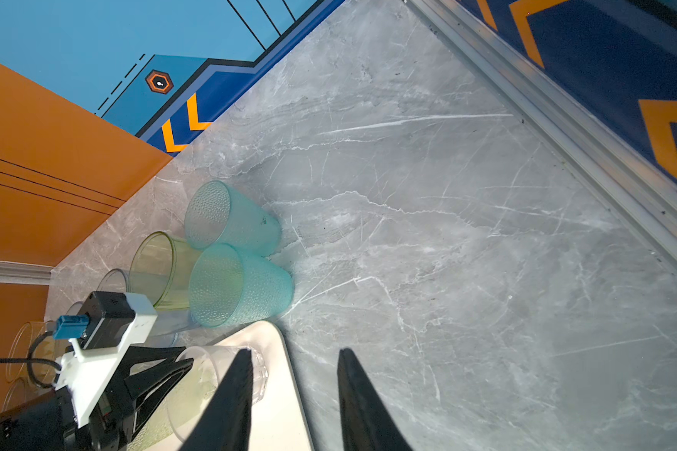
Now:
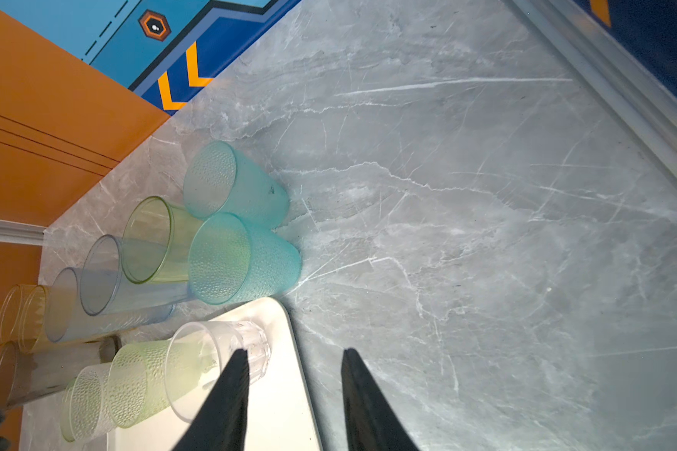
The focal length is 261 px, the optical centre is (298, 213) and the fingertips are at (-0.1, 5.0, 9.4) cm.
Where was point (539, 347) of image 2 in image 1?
[506, 351]
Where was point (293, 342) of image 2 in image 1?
[288, 363]
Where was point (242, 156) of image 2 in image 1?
[236, 192]
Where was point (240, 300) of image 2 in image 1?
[236, 322]
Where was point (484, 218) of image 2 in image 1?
[450, 236]
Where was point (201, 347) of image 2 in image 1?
[202, 373]
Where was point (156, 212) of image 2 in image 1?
[160, 246]
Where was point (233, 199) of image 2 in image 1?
[228, 231]
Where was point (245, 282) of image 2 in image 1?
[238, 304]
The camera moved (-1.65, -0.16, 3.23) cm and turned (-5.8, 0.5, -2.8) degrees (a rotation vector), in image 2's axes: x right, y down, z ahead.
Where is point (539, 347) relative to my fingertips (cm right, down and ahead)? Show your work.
Match in image 1: (506, 351)
Lens distortion: small
Without the rotation = (506, 351) rotated by (5.8, -0.5, 2.8) degrees = (487, 327)
Disparity in x = 487 − 539 = -52 px
Pixels from centre = 487 − 298 = 189 px
Depth = (focal length × move right − pixels from centre × move ahead) ÷ disparity = (261 × (-1.65) − 189 × 3.23) ÷ (-52) = (-430.65 − 610.47) ÷ (-52) = -1041.12 ÷ (-52) = 20.0 cm
Right of the camera ≈ 18.5 cm
Down from the camera ≈ 9.7 cm
Offset = (right, down, depth) − fingertips = (18.5, 9.7, 20.0) − (-0.1, 5.0, 9.4) = (18.6, 4.7, 10.6) cm
Between the fingers? no
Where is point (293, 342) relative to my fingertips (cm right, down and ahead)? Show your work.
Match in image 1: (288, 363)
Lens distortion: small
Without the rotation = (288, 363) rotated by (5.8, -0.5, 2.8) degrees = (280, 329)
Disparity in x = 280 − 293 = -13 px
Pixels from centre = 280 − 298 = -18 px
Depth = (focal length × move right − pixels from centre × move ahead) ÷ disparity = (261 × (-1.65) − (-18) × 3.23) ÷ (-13) = (-430.65 − (-58.14)) ÷ (-13) = -372.51 ÷ (-13) = 28.7 cm
Right of the camera ≈ -0.6 cm
Down from the camera ≈ 13.3 cm
Offset = (right, down, depth) − fingertips = (-0.6, 13.3, 28.7) − (-0.1, 5.0, 9.4) = (-0.5, 8.3, 19.3) cm
Between the fingers? no
